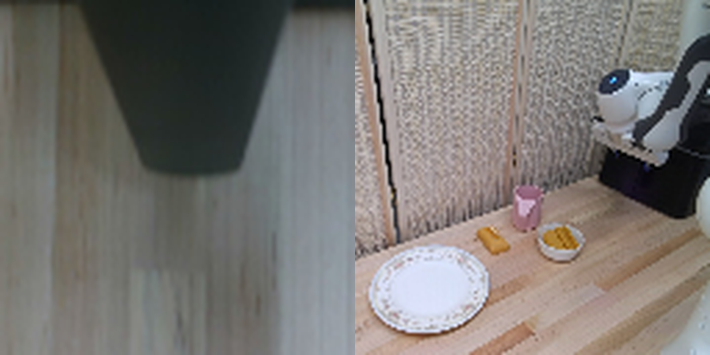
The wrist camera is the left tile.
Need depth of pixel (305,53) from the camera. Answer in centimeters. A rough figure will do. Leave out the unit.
21
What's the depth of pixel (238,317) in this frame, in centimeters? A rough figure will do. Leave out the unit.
20
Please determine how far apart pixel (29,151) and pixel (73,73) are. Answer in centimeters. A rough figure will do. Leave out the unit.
3
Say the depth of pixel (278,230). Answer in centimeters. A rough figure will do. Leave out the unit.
20
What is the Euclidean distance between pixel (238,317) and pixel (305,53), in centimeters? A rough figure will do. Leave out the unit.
9
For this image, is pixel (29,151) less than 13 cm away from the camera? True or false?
False.
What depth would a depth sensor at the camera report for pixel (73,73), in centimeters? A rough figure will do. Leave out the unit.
21
